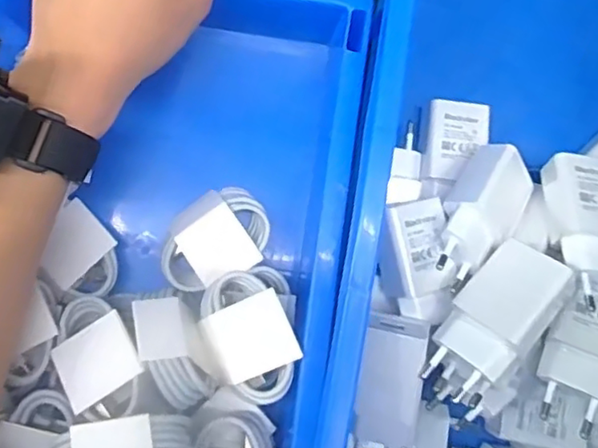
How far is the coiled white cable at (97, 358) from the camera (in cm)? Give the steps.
Opposite edges: (73, 300), (117, 416)
Actual size ≈ 6.3 cm
Size in the image = √((117 - 73)² + (416 - 300)²) = 124 px
Focal length ≈ 600 px
Depth = focal length × actual size / size in the image = 600 × 6.3 / 124 = 30.5 cm
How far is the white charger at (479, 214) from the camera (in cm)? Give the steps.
Opposite edges: (515, 147), (444, 273)
Actual size ≈ 7.7 cm
Size in the image = √((515 - 444)² + (273 - 147)²) = 145 px
Depth = focal length × actual size / size in the image = 600 × 7.7 / 145 = 31.9 cm
